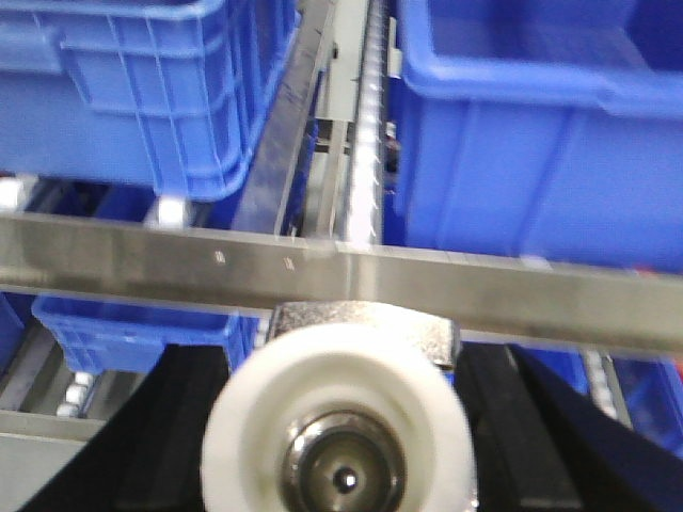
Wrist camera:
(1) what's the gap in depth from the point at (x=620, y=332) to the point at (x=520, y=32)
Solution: Around 283 millimeters
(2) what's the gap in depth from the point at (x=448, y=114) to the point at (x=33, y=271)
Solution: Around 97 millimeters
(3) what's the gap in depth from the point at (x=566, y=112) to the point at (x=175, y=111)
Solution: Around 62 millimeters
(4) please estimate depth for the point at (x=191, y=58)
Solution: Around 362 millimeters
